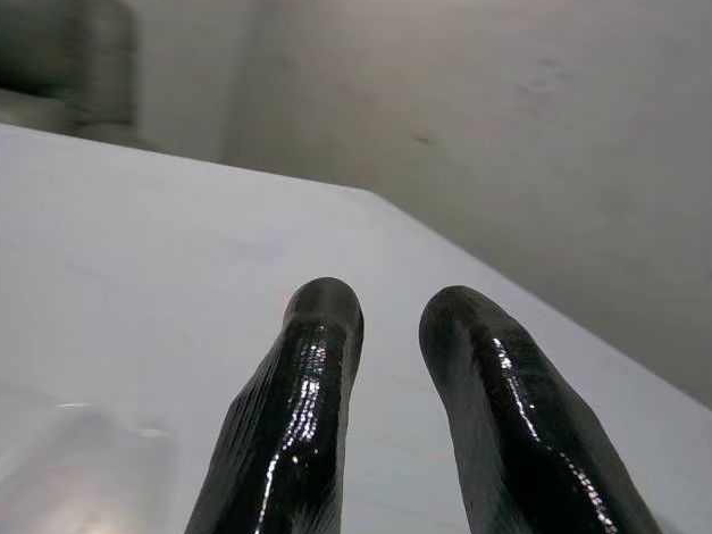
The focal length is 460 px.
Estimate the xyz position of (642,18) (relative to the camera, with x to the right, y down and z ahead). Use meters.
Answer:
(0.503, -0.436, 0.796)

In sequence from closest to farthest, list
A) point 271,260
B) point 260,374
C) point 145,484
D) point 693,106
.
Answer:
point 260,374, point 145,484, point 271,260, point 693,106

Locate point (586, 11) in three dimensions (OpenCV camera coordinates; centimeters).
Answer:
(41.7, -46.2, 82.0)

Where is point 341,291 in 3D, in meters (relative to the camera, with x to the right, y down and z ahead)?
(-0.003, 0.005, 0.091)

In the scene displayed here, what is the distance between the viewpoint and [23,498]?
158 mm

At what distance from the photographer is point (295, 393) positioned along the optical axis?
62 mm

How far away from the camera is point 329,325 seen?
0.247 feet

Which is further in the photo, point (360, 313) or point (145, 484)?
point (145, 484)

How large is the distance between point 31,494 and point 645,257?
2.984ft

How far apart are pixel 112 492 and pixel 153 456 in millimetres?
22

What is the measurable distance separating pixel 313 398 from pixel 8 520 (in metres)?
0.154

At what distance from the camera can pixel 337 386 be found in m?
0.065

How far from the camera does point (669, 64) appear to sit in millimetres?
790

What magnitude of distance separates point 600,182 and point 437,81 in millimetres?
418

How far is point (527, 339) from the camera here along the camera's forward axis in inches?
2.98

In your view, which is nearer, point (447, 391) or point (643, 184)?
point (447, 391)

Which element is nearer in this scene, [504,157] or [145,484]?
[145,484]

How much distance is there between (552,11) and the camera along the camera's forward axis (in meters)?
0.847

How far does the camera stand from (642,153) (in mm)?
800

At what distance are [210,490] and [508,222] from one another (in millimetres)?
904

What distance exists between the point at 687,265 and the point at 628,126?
265 millimetres

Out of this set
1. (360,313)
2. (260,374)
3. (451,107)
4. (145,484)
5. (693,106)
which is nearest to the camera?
(260,374)

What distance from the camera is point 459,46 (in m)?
0.976
